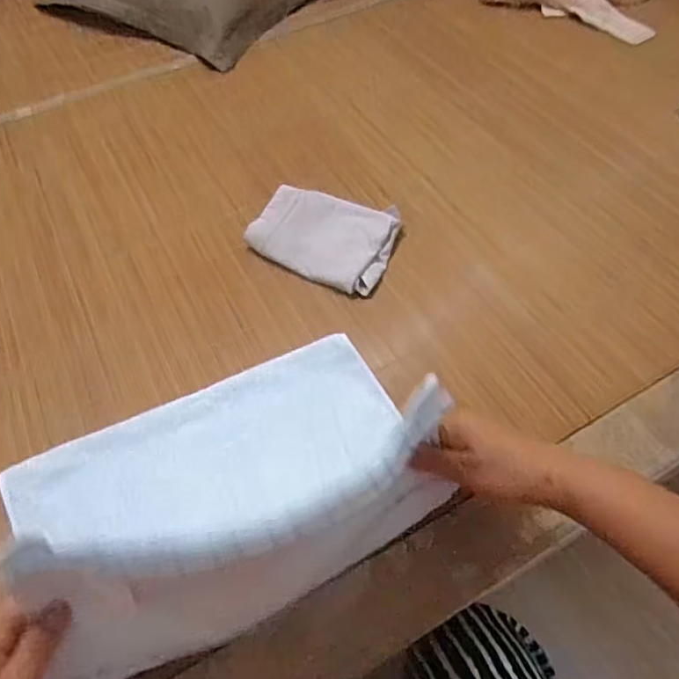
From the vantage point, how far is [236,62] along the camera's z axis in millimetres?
959

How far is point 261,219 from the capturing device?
2.267ft

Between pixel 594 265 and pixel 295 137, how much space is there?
442 millimetres

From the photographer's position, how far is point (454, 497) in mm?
473

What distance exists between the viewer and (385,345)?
0.597 metres

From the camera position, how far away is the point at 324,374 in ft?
1.830

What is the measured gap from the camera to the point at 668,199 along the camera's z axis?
0.707 m

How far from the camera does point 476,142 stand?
31.94 inches

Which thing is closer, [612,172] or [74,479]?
[74,479]

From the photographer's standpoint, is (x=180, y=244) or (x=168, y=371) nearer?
(x=168, y=371)

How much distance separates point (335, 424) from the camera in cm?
53.2

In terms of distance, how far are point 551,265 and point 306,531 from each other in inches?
17.97

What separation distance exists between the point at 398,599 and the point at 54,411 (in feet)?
1.237

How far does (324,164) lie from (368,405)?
1.291 ft

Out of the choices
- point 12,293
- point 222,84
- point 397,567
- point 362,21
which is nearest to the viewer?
point 397,567

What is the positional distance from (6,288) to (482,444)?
577 mm

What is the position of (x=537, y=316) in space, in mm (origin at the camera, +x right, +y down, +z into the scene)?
(211, -25, 613)

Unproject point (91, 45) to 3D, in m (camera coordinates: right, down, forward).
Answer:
(-0.456, -0.540, 1.032)

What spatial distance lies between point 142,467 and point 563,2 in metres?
1.032

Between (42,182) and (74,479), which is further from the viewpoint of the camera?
(42,182)

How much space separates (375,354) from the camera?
589 mm

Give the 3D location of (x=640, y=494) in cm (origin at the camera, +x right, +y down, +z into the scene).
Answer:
(18.5, 9.6, 35.6)

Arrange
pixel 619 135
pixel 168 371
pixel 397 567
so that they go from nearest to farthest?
pixel 397 567
pixel 168 371
pixel 619 135
